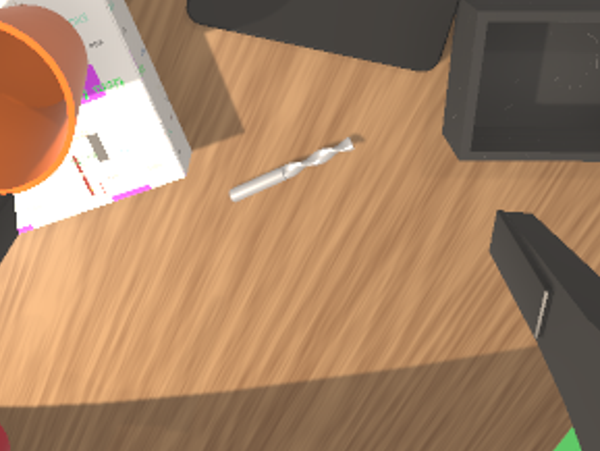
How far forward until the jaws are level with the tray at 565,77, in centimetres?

~24.7 cm

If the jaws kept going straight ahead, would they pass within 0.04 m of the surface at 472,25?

nope

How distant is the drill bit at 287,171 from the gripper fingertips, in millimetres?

~264 mm

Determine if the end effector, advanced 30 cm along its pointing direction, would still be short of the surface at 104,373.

nope

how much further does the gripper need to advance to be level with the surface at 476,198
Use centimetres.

~24.8 cm

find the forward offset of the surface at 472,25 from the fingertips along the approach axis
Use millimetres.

~217 mm

